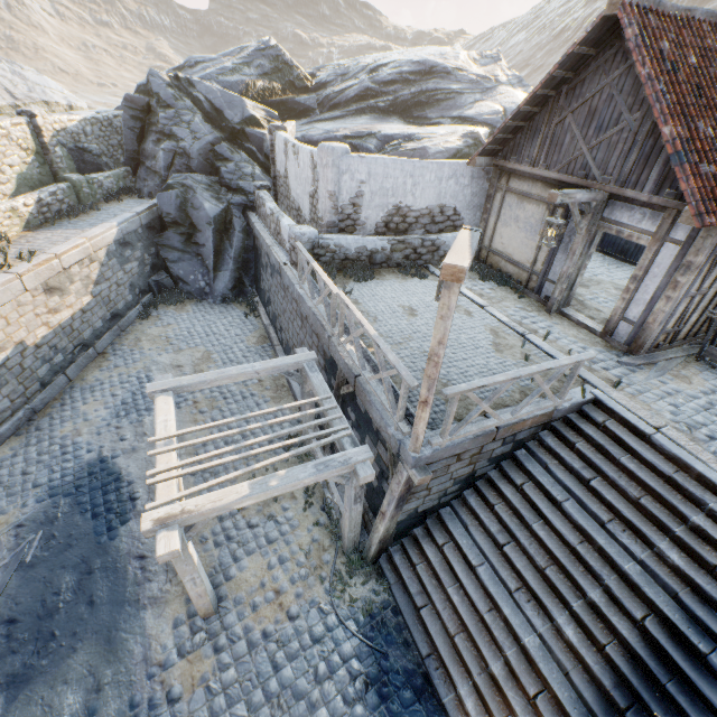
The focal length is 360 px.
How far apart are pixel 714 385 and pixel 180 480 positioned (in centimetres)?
1039

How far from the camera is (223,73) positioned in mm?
19016

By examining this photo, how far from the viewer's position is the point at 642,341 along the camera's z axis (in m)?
7.77

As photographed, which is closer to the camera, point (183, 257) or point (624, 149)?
point (624, 149)

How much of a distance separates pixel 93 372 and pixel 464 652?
12.5 meters

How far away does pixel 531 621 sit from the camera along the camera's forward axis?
5.56m

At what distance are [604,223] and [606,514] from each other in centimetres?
614

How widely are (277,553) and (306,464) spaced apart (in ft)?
10.4

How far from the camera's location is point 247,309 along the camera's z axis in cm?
1529

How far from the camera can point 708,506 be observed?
5.25 m

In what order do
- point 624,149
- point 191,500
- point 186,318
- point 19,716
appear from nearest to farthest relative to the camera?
point 191,500
point 19,716
point 624,149
point 186,318

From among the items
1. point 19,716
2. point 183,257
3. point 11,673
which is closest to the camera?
point 19,716

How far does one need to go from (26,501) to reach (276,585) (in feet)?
19.6

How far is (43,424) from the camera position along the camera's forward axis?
31.8ft

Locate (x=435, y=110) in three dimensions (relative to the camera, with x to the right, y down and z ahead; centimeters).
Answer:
(436, -1410, 2038)

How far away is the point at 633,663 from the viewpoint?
191 inches

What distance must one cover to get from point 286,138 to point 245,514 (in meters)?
12.2

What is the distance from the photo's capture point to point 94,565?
6965 mm

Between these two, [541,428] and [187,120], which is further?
[187,120]

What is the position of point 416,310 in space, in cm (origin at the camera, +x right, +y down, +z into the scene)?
(147, -122, 915)

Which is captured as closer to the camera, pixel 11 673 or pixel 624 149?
pixel 11 673

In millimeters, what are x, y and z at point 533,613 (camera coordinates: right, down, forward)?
(2741, 3985, 5605)

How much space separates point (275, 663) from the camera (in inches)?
233
